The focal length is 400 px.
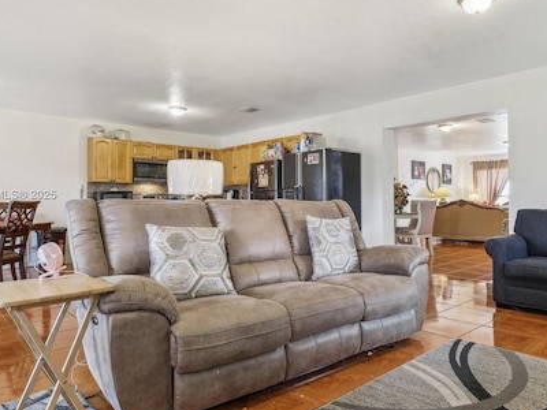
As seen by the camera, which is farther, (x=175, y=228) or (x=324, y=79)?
(x=324, y=79)

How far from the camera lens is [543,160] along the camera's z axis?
3919mm

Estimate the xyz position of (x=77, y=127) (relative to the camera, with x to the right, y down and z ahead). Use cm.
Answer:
(-314, -126, 695)

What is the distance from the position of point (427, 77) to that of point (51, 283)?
4.05 meters

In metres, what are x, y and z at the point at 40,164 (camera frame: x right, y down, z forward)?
(-3.53, -0.63, 6.65)

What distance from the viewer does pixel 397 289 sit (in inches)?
100

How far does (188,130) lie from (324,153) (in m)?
3.39

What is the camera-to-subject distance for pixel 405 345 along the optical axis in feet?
8.82

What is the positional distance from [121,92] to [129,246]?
3499 mm

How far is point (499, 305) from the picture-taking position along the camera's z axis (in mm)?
3543

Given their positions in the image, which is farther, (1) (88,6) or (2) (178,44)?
(2) (178,44)

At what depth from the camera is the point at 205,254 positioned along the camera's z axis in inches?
91.8

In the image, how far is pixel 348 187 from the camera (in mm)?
5733

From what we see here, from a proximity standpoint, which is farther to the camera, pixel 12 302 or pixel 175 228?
pixel 175 228

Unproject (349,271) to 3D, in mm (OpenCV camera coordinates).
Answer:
(562, 482, 2914)

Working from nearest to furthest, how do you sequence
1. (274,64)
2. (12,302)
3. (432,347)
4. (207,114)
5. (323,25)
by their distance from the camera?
(12,302) < (432,347) < (323,25) < (274,64) < (207,114)

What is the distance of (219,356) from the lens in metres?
1.84

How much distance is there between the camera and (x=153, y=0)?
283 cm

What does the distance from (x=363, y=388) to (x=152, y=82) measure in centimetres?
402

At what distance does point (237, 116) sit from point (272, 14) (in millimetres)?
3637

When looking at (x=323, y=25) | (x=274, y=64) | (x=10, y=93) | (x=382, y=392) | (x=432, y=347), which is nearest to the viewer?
(x=382, y=392)

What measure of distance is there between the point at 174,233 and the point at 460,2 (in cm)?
240

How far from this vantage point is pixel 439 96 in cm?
483
